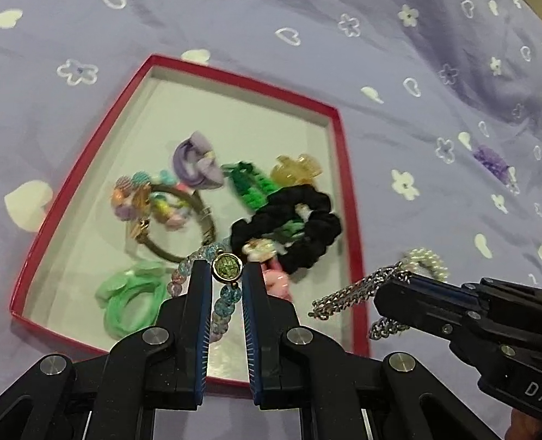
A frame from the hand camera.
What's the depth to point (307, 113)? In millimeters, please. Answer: Approximately 362 mm.
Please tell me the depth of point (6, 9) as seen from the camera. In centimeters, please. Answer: Somewhere near 24.8 cm.
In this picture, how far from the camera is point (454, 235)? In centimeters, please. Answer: Its depth is about 36.5 cm.
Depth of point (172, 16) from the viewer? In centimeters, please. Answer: It's 35.2 cm away.
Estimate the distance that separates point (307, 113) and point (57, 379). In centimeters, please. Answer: Around 35.2 cm.
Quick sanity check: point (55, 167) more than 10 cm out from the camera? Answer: Yep
